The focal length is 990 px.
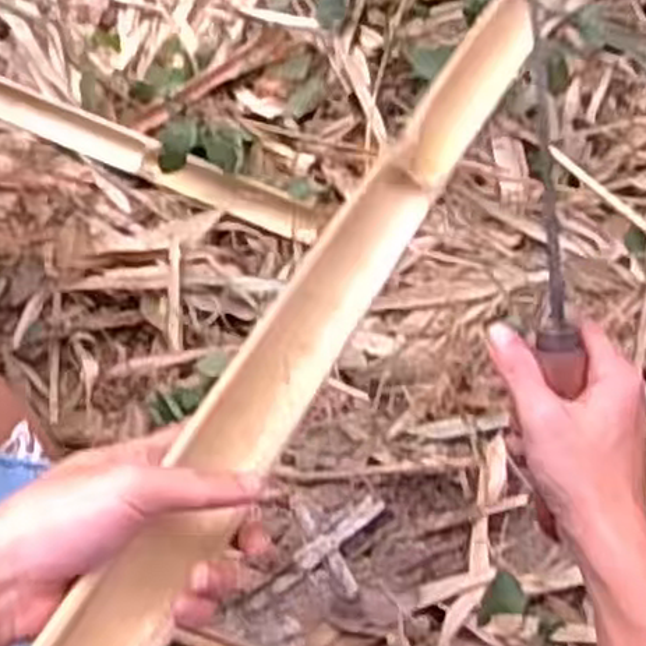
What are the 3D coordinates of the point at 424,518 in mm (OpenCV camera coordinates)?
(104, 200, 1022)

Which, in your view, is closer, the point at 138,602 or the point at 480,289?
the point at 138,602

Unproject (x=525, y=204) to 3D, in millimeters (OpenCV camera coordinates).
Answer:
(263, -154, 1300)

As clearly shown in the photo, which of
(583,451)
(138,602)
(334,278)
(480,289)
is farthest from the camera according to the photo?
(480,289)

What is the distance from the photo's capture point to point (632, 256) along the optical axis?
1.221 meters

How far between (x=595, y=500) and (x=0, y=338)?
0.812m

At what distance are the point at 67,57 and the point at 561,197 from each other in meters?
0.698

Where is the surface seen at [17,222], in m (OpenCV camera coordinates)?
(-0.389, -0.128, 1.248)

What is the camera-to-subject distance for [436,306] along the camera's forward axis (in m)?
1.210

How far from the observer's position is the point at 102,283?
1194 mm

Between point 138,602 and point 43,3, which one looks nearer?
point 138,602

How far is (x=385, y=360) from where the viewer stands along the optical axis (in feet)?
3.559

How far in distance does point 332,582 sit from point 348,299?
47.2cm

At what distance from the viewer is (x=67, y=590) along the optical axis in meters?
0.413

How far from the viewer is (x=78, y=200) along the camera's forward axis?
126.8 cm

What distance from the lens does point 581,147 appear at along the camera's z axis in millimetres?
1361

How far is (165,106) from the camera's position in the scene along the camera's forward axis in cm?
133.3

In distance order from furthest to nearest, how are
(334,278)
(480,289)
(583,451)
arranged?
(480,289) → (334,278) → (583,451)

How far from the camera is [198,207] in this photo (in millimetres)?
1272

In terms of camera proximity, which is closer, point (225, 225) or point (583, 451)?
point (583, 451)

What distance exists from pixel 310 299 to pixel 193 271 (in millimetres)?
660

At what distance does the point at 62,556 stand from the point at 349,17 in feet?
3.850

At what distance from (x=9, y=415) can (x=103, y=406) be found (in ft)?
1.400
